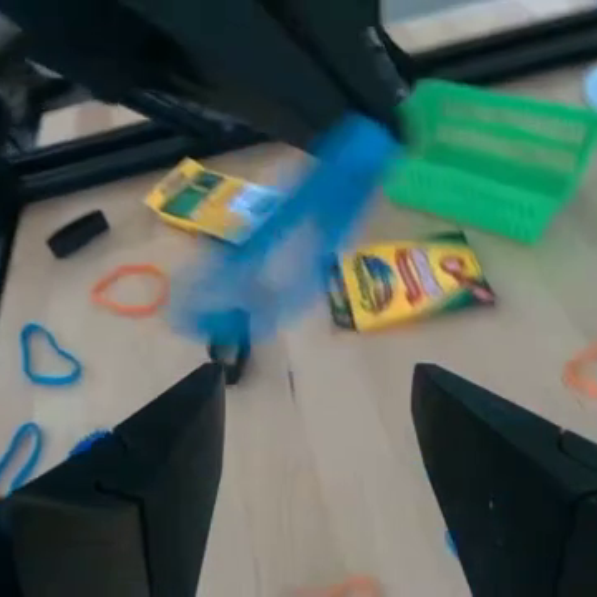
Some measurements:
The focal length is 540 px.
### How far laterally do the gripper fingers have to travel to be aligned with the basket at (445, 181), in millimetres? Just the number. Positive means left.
-115

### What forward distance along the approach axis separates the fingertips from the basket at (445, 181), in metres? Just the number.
0.311

